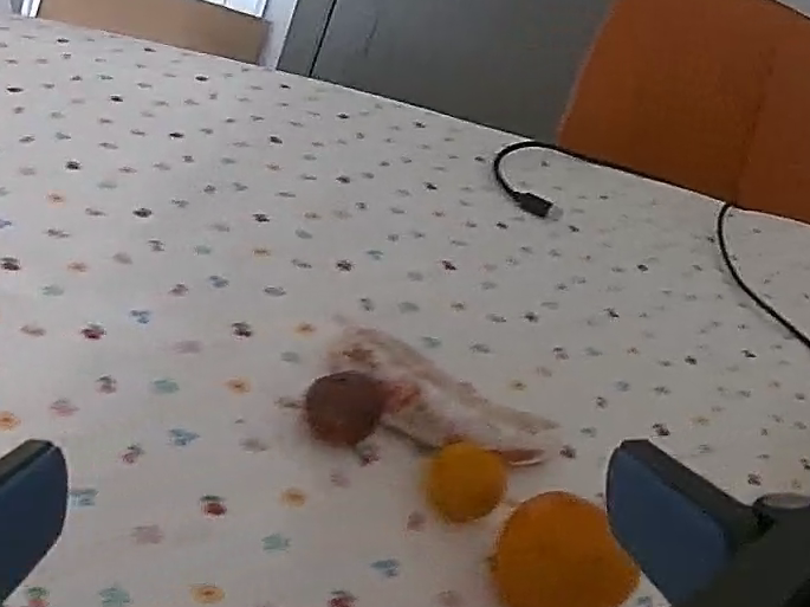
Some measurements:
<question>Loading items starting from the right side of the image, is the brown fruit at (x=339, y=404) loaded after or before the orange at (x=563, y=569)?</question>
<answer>after</answer>
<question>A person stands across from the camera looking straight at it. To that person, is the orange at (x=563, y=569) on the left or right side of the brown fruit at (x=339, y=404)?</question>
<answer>left</answer>
